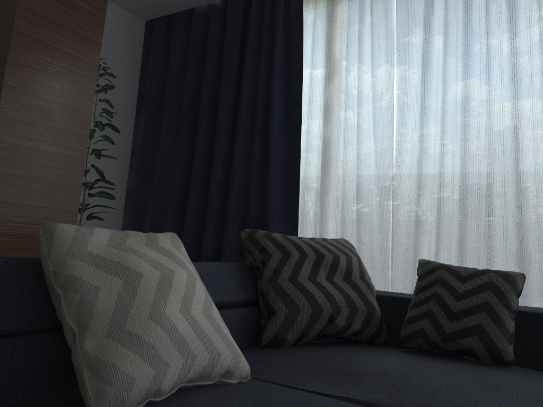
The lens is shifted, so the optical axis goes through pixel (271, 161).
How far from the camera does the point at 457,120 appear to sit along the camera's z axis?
106 inches

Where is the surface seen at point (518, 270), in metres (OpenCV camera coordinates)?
(1.22, 0.54, 2.32)

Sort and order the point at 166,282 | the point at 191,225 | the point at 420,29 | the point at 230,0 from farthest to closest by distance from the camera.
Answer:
the point at 230,0 → the point at 191,225 → the point at 420,29 → the point at 166,282

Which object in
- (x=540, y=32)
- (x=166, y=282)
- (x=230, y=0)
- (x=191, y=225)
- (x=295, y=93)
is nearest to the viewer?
(x=166, y=282)

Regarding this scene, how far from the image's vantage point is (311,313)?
1.74m

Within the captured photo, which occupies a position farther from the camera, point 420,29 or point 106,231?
point 420,29

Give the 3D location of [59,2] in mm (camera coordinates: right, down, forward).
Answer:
(-1019, -763, 2248)

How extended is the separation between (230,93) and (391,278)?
5.62 feet

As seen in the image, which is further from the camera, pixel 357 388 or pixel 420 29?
pixel 420 29

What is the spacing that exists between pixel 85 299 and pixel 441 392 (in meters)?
0.92

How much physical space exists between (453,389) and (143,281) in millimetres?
856

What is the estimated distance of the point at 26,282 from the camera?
107 cm

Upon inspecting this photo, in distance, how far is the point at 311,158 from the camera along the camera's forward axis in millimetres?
3098

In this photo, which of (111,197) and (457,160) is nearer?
(457,160)

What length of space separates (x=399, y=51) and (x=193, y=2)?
173cm

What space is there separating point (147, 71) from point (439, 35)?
2407 millimetres

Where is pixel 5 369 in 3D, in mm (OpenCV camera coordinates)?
(-561, 438, 987)

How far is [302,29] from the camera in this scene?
3.25 meters

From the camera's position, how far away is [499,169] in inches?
98.8

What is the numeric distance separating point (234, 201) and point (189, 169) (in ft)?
1.83

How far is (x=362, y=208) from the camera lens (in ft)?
9.23

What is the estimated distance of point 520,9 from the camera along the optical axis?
8.46 feet

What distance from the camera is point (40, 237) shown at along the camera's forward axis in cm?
108
